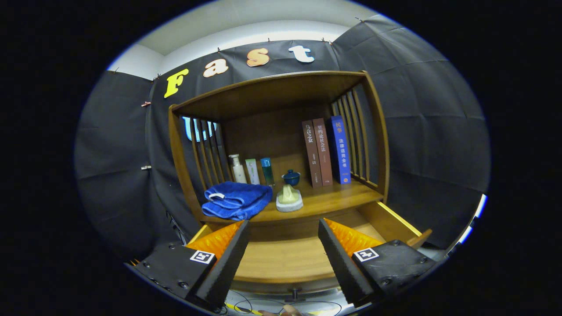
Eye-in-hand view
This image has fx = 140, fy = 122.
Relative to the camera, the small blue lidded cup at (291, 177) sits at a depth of 0.540 meters.
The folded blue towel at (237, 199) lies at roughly 0.367 meters from the camera.
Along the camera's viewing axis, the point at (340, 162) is 0.463 meters out.
